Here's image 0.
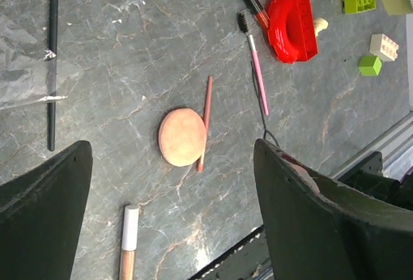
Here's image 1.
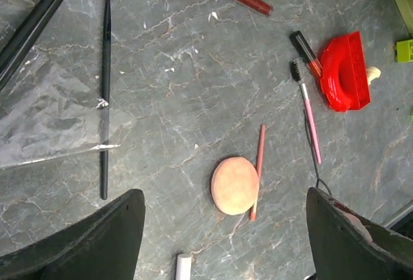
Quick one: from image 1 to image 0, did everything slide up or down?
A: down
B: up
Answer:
B
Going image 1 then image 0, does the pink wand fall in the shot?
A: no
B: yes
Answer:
A
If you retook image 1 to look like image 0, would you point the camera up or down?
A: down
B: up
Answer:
A
